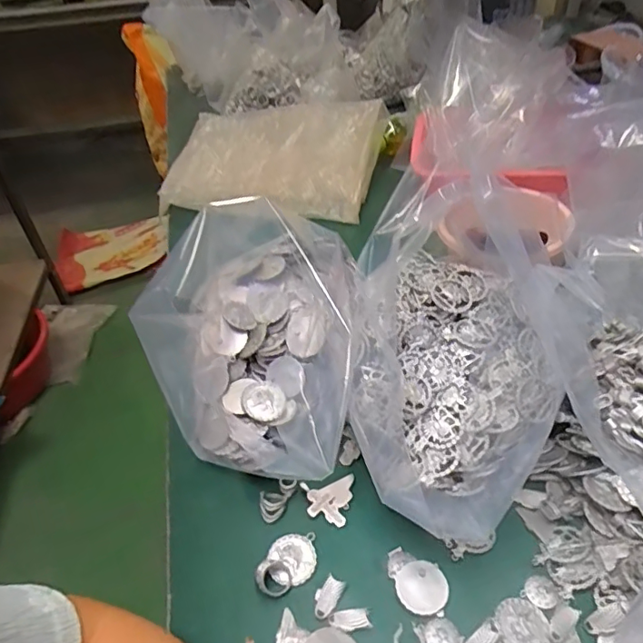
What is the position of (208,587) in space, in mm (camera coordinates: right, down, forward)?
(-86, 202, 400)

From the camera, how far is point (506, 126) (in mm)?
722

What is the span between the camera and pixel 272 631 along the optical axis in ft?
1.202

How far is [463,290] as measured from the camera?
0.439 metres

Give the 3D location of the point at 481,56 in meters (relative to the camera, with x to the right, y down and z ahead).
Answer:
(0.239, -0.394, 0.782)

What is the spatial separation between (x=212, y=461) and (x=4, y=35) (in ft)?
5.177

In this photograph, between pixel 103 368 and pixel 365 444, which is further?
pixel 103 368

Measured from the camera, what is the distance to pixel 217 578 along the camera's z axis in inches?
15.89

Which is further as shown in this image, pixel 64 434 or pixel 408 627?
pixel 64 434

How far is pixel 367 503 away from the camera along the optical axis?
443 millimetres

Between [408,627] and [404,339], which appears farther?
[404,339]

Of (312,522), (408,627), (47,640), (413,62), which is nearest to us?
(47,640)

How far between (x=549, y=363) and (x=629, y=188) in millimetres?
323

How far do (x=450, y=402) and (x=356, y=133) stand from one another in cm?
54.5

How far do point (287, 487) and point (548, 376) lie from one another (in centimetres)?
23.0

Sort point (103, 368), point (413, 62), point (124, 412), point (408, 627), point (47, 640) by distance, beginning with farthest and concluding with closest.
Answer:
point (103, 368) > point (124, 412) > point (413, 62) > point (408, 627) > point (47, 640)

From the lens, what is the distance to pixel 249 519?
1.427 ft

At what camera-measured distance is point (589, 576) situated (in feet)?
1.243

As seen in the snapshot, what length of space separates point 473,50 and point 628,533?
0.689 meters

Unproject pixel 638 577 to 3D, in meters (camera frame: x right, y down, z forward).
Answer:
(0.222, 0.179, 0.368)

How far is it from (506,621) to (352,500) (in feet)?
0.461

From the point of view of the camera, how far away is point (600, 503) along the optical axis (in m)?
0.405

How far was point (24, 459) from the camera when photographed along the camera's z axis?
1.348m
